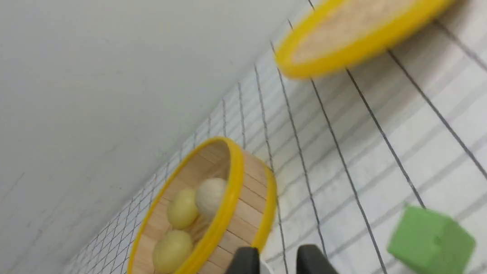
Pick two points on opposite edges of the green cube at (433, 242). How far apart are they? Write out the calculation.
Physical size: about 4.1 cm
Edges: (419, 273), (447, 216)
Size in pixels = sqrt((447 - 419)^2 + (273 - 216)^2) = 64 px
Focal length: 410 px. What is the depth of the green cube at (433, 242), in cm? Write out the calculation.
Depth = focal length * physical size / size in pixels = 410 * 4.1 / 64 = 26.3 cm
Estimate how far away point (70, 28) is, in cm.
72.8
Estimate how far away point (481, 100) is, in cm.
32.5
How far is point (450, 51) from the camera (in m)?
0.379
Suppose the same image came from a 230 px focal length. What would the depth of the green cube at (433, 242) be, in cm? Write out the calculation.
Depth = focal length * physical size / size in pixels = 230 * 4.1 / 64 = 14.7 cm
